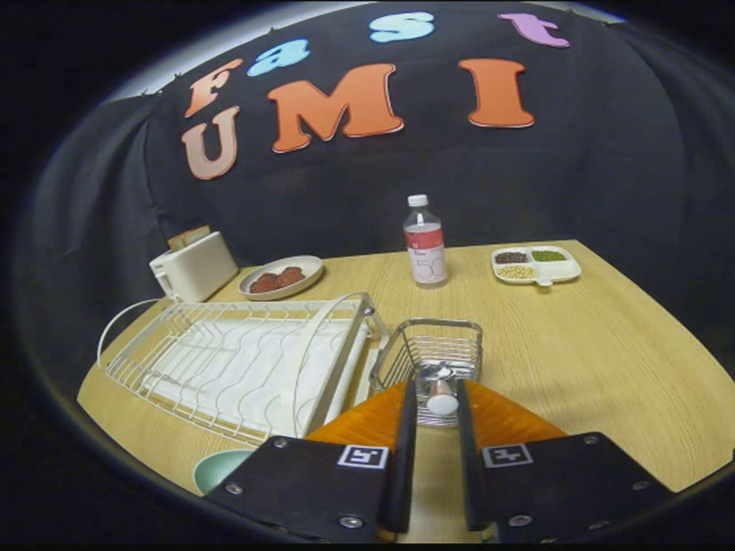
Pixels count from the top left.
(1) Quick one: the wooden table seen at <605, 369> or the cream toaster seen at <193, 266>, which is farther out from the camera?
Solution: the cream toaster
(2) how far between the red label seen at <425, 241> and the wooden table seen at <605, 369>
Solution: ~32.6 cm
(3) Q: distance between the spot at <375, 73> and the cream toaster seen at <193, 266>?
Solution: ~62.8 cm
(4) What's the camera's distance to the red label seen at <425, 241>?
Solution: ~43.9 cm
(5) Give the depth of the spot at <431, 442> relative to the camera.
Solution: ~20.5 cm
